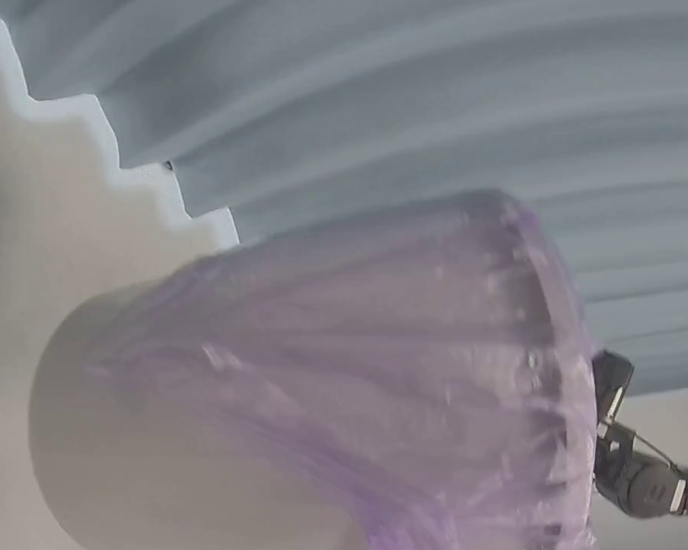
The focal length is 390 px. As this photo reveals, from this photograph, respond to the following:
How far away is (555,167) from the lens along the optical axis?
0.72 metres

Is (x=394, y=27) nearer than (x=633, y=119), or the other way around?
(x=394, y=27)

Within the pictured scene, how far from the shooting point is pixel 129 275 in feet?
2.12

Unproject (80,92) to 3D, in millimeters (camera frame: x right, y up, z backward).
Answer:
(-420, 324, -566)

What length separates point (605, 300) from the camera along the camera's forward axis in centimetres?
111.7

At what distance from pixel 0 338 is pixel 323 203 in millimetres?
636

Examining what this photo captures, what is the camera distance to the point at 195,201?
30.25 inches

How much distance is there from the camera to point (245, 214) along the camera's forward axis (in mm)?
907

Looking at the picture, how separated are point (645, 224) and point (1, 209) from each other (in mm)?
1246

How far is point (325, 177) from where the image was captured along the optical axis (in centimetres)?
82.8

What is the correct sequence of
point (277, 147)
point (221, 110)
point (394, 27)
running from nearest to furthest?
point (394, 27) → point (221, 110) → point (277, 147)

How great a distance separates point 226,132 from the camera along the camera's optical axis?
0.70 m

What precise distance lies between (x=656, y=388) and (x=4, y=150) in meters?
2.76

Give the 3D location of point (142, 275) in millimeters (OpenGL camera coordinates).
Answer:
(-363, 12, -674)

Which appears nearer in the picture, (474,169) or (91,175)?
(91,175)

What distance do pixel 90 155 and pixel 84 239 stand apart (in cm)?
15.8

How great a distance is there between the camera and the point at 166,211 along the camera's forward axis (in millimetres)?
768

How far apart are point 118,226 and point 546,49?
744 millimetres

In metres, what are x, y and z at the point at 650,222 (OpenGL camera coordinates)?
(0.725, 0.161, -0.830)

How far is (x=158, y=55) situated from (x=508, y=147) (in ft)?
2.01

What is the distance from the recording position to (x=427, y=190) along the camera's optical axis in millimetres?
795

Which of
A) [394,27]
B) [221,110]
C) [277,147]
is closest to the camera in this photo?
[394,27]

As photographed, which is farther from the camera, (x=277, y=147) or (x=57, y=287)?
(x=277, y=147)
